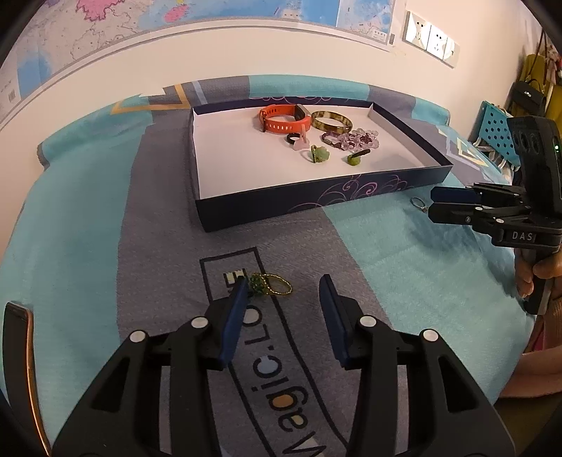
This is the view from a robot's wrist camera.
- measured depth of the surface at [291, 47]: 281 mm.
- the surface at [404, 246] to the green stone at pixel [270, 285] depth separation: 28 mm.
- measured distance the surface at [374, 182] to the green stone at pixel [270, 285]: 122 mm.
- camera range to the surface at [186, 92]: 270 mm.
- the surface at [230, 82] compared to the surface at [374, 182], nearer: The surface at [374, 182].
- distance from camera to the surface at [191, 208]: 161 mm.
